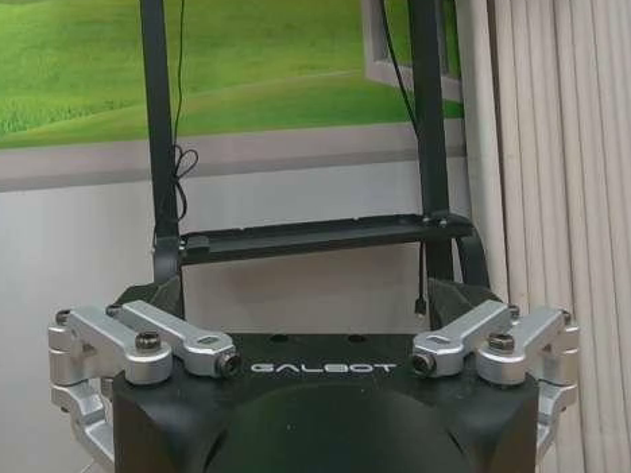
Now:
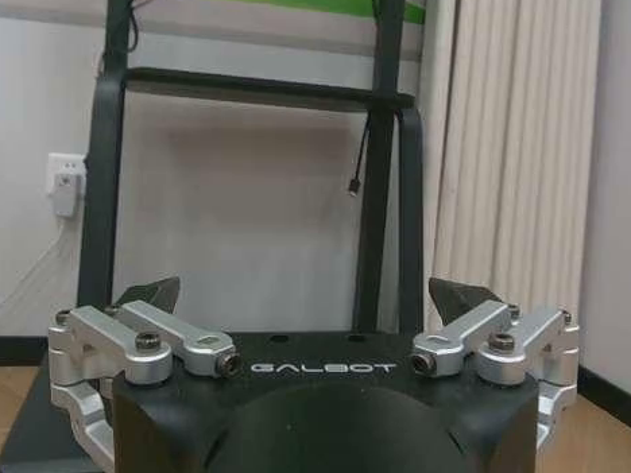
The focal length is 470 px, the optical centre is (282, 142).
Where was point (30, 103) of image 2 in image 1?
[89, 265]
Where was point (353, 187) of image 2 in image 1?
[420, 309]
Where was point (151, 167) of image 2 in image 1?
[213, 308]
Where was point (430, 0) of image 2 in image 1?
[467, 98]
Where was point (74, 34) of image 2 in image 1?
[122, 192]
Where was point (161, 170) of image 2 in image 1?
[223, 309]
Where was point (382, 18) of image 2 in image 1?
[422, 128]
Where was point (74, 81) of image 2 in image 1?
[128, 237]
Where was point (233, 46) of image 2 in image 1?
[276, 175]
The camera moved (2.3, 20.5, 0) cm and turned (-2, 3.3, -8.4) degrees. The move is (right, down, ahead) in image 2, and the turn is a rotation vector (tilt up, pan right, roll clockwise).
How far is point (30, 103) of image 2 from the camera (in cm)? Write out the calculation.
Match in image 1: (89, 265)
Lens distortion: small
With the camera's turn undone = (89, 265) rotated by (2, -3.3, 8.4) degrees = (43, 219)
Parallax in y = 219 - 103 = 116 px
Pixels from centre = 219 - 142 = 77 px
Depth = (focal length * move down - pixels from centre * move ahead) / parallax = (470 * 20.5 - 77 * 0) / 116 = (9635 - 0) / 116 = 9635 / 116 = 83.1 cm
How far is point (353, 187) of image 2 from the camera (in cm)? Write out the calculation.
Match in image 1: (420, 309)
Lens distortion: small
With the camera's turn undone = (420, 309) rotated by (2, -3.3, 8.4) degrees = (366, 305)
Parallax in y = 305 - 187 = 118 px
Pixels from centre = 305 - 142 = 163 px
Depth = (focal length * move down - pixels from centre * move ahead) / parallax = (470 * 20.5 - 163 * 0) / 118 = (9635 - 0) / 118 = 9635 / 118 = 81.7 cm
